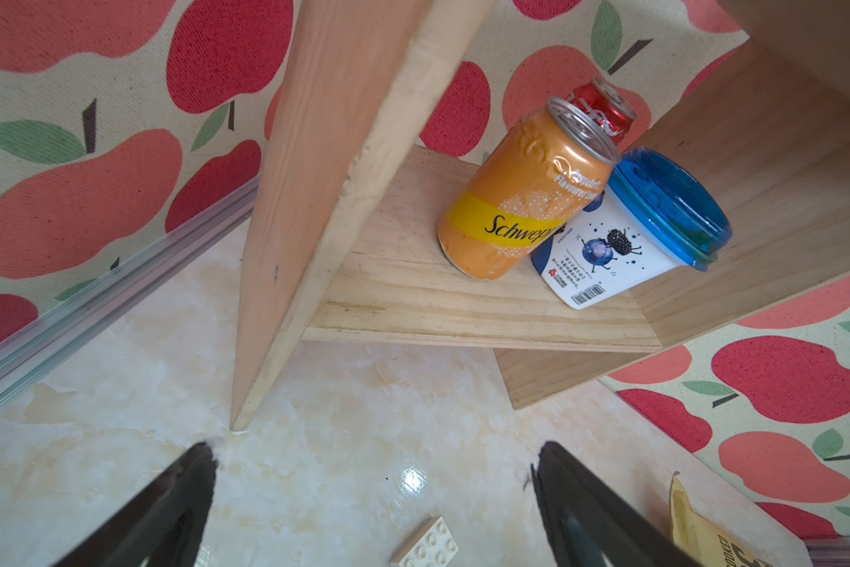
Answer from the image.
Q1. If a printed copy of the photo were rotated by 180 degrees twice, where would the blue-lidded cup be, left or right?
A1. right

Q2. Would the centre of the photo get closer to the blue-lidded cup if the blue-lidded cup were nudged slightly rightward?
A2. no

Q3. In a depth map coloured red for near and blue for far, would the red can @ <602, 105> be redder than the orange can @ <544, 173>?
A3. no

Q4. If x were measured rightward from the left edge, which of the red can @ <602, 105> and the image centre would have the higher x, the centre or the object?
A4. the object

